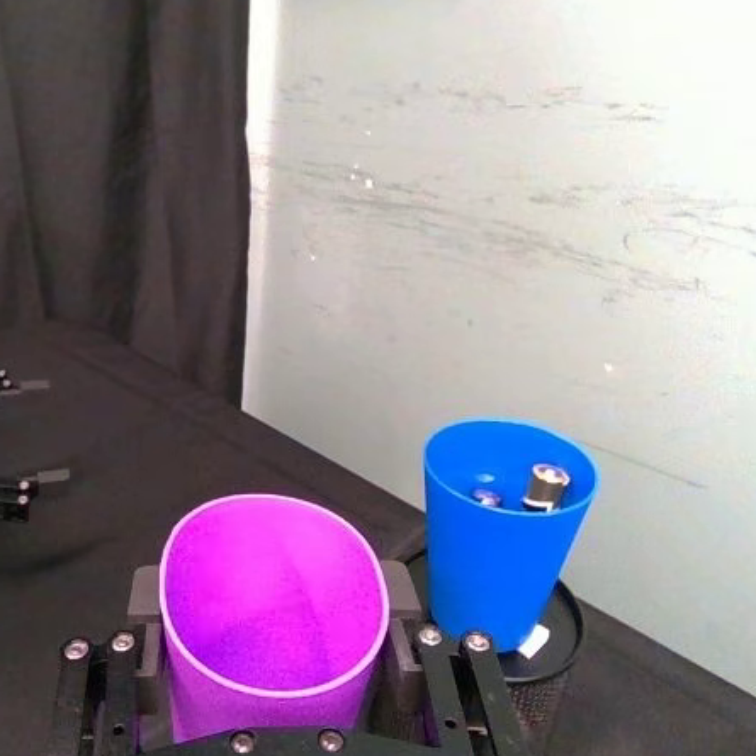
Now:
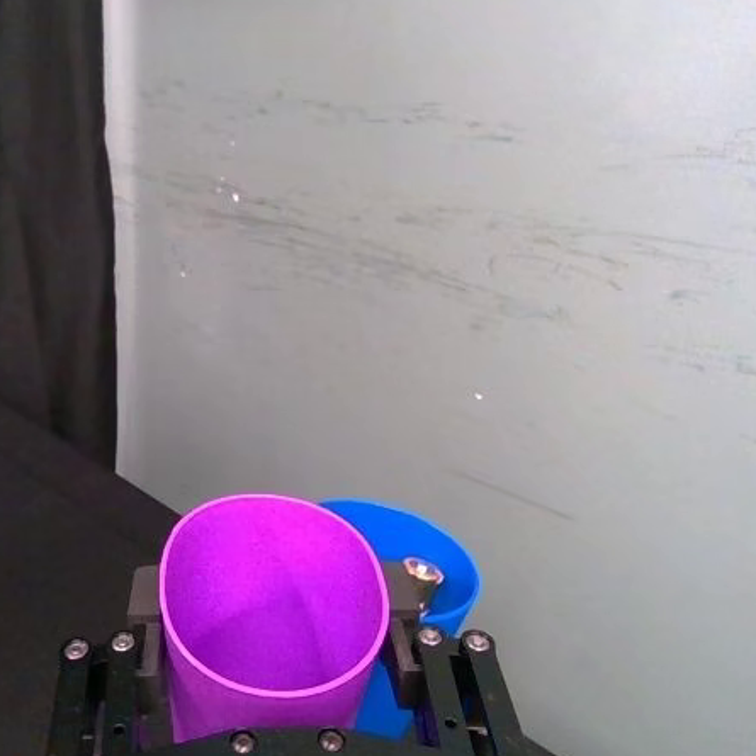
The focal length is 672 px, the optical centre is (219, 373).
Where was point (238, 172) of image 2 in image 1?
[372, 159]
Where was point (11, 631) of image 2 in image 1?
hidden
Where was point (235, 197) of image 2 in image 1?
[368, 183]
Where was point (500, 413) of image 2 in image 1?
[630, 384]
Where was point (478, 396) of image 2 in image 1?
[607, 366]
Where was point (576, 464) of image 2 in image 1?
[710, 433]
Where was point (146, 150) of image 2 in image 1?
[283, 141]
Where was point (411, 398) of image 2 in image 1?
[539, 370]
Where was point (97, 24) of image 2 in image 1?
[243, 26]
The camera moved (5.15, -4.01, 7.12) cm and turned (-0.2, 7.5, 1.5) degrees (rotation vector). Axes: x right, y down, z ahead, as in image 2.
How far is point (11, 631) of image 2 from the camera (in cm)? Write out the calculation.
Match in image 1: hidden, so can't triangulate
Depth ≈ 42.3 cm
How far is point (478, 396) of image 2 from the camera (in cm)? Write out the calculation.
Match in image 1: (607, 366)
Lens distortion: small
Corrected for the turn = (607, 366) rotated by (0.2, -7.5, -1.5) degrees = (497, 356)
Disparity in y = 356 − 396 = -40 px
Pixels from centre = 356 − 373 = -17 px
Depth = (focal length × move down − pixels from centre × move ahead) ÷ disparity = (672 × (-4.01) − (-17) × 7.12) ÷ (-40) = (-2694.72 − (-121.04)) ÷ (-40) = -2573.68 ÷ (-40) = 64.3 cm
